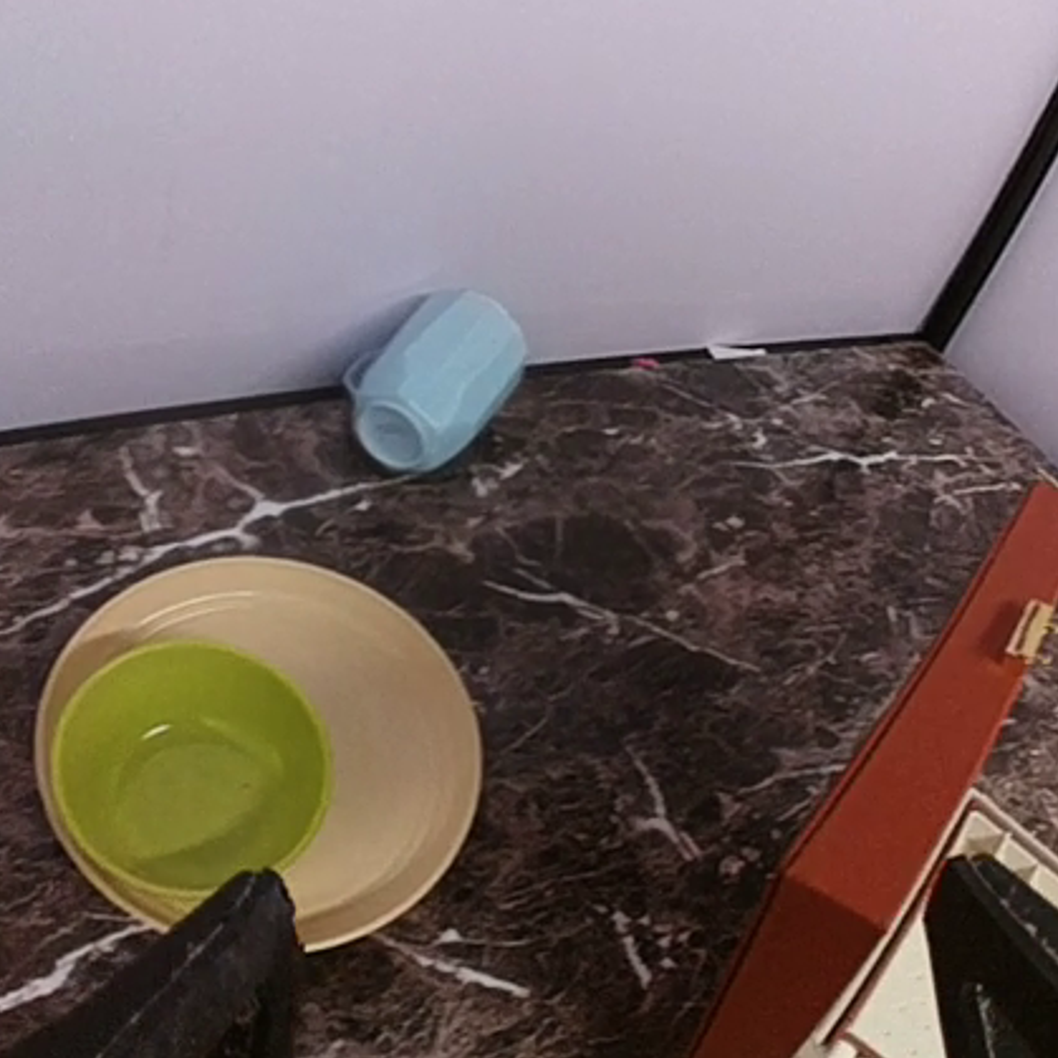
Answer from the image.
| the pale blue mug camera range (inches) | 20 |
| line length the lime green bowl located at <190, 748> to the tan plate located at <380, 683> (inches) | 4 |
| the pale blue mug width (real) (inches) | 3 |
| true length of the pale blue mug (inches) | 5 |
